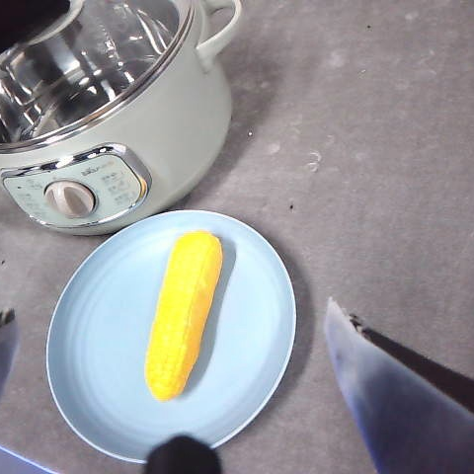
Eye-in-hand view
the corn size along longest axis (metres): 0.13
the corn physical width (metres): 0.04
